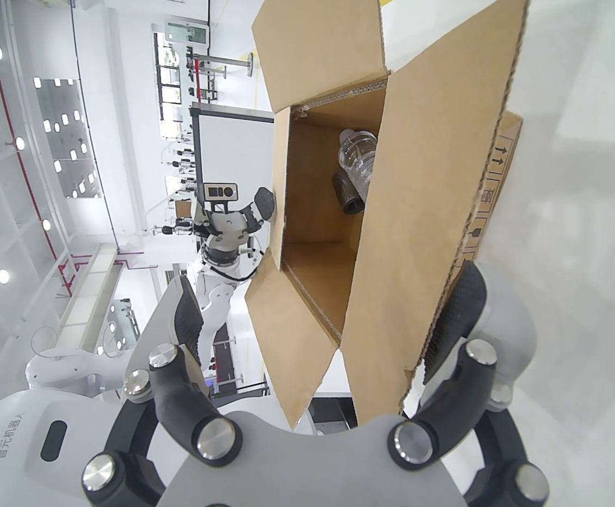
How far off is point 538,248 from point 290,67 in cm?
31.9

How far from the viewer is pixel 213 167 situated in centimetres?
94.2

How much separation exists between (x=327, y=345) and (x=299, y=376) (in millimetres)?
62

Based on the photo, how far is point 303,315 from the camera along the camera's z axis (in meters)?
0.34

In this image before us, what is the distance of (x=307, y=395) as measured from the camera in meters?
0.29

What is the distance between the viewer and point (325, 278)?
15.93 inches

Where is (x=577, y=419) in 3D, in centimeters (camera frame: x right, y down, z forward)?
(22.6, 14.1, 19.8)

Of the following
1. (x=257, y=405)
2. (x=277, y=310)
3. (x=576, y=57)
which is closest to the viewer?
(x=576, y=57)

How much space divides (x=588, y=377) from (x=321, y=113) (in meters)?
0.39

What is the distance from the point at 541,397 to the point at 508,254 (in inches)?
5.27

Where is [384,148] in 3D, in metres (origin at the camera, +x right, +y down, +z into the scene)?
(0.055, -0.072, 0.182)

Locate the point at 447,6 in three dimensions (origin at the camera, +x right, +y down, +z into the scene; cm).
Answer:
(17.4, -30.7, 29.2)

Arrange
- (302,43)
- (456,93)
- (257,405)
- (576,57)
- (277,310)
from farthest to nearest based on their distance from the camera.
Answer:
(257,405) → (277,310) → (302,43) → (576,57) → (456,93)

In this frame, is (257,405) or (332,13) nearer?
(332,13)

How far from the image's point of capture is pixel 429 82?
0.13 m

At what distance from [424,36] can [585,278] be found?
0.35m

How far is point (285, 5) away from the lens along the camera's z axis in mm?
253

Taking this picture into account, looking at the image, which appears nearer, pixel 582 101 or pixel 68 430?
pixel 582 101

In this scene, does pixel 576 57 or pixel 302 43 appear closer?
pixel 576 57

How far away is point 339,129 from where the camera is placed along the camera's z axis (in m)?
0.46

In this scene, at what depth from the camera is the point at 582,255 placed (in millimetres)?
189

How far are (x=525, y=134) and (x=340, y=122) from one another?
256 mm

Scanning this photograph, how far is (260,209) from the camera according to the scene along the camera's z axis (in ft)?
1.47
